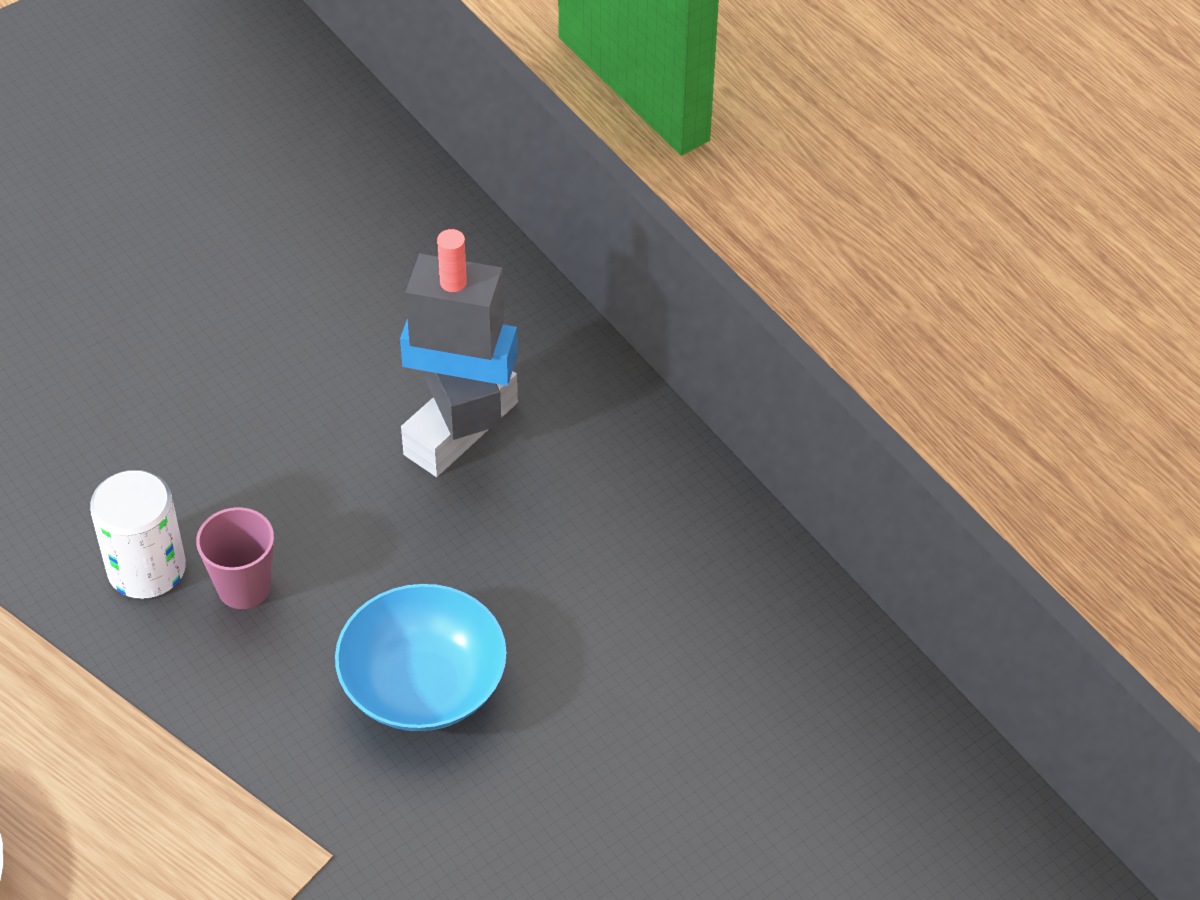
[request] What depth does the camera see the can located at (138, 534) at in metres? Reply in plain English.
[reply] The can located at (138, 534) sits about 2.22 m away.
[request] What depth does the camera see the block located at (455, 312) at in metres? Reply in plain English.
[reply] The block located at (455, 312) sits about 2.26 m away.
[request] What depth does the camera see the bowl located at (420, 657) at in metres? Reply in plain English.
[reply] The bowl located at (420, 657) sits about 2.26 m away.
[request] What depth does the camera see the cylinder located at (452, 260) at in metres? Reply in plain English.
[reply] The cylinder located at (452, 260) sits about 2.22 m away.
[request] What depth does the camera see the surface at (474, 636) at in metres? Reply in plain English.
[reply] The surface at (474, 636) sits about 2.26 m away.
